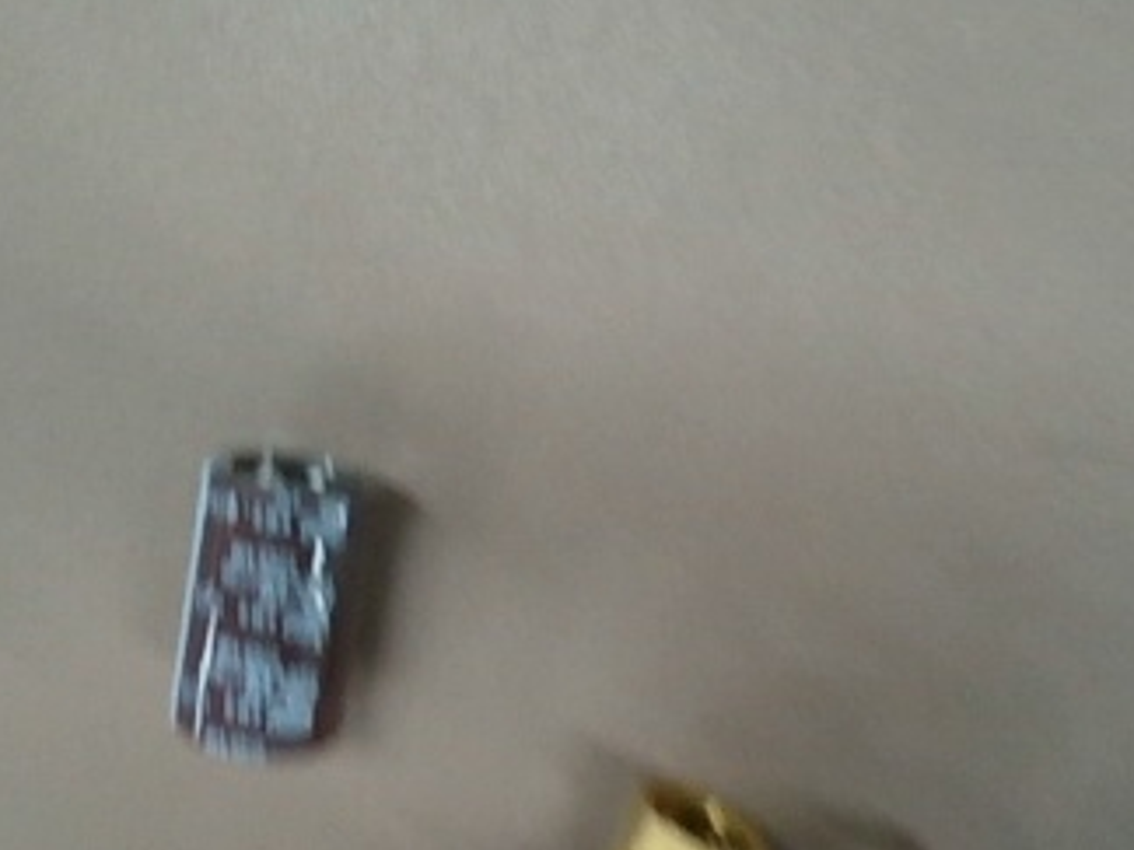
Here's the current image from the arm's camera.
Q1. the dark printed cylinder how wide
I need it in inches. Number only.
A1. 1.0

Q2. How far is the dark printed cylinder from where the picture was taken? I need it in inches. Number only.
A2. 8.7

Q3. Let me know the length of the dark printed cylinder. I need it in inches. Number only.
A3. 2.0

